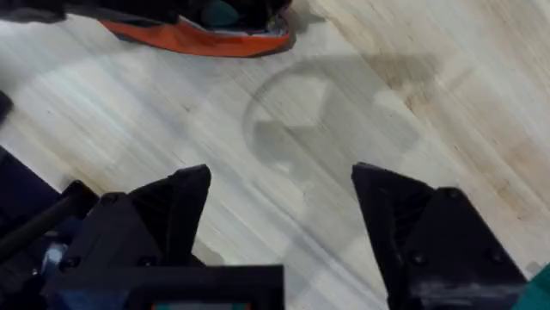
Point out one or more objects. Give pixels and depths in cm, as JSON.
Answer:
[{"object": "bag", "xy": [198, 36], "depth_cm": 35.4}]

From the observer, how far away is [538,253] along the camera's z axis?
45.8 cm

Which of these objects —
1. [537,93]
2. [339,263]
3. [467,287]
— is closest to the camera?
[467,287]

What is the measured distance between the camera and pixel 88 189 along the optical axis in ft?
1.538

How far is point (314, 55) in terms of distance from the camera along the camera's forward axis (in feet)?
1.308

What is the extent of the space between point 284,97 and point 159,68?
0.557ft

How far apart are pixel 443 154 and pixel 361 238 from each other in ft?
0.542

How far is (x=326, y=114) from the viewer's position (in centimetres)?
41.9

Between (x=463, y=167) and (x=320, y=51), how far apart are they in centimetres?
25.1

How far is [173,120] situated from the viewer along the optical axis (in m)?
0.434

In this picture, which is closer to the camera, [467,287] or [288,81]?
[467,287]

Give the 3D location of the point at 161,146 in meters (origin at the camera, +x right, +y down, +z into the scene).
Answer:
(-0.167, -0.005, 0.445)

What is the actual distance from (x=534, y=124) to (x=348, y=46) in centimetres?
26.2

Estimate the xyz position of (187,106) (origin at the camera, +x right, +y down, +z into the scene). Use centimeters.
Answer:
(-12.4, -6.0, 42.7)

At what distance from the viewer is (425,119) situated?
41.3cm

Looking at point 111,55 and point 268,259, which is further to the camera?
point 268,259

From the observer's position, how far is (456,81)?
0.398 m

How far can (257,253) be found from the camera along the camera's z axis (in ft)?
1.594
